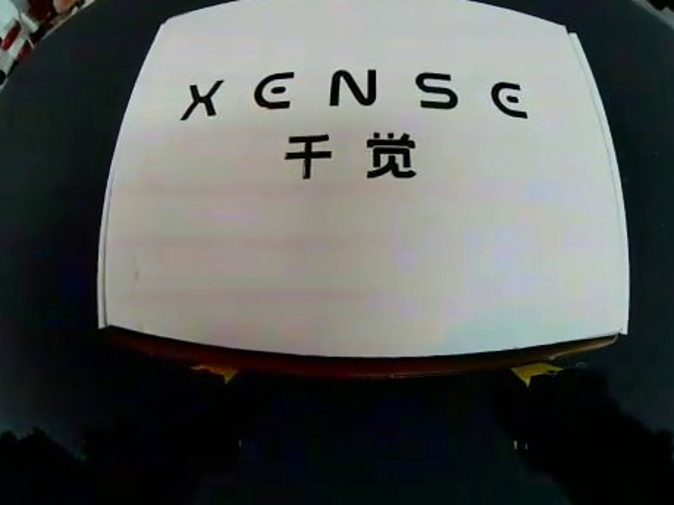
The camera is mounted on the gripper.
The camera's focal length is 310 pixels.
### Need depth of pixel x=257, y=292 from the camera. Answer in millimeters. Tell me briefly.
Measured from the camera, pixel x=257, y=292 is 79 mm away.

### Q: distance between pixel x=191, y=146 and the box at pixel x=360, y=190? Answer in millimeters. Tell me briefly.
Pixel x=191, y=146 and the box at pixel x=360, y=190 sit about 55 mm from each other.

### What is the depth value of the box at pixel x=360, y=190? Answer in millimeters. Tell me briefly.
The camera is separated from the box at pixel x=360, y=190 by 79 mm.

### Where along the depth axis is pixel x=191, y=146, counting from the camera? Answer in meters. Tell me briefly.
Pixel x=191, y=146 is at a depth of 0.086 m.

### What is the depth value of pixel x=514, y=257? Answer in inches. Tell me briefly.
Seen from the camera, pixel x=514, y=257 lies at a depth of 2.9 in.

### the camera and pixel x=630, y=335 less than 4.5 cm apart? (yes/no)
No.

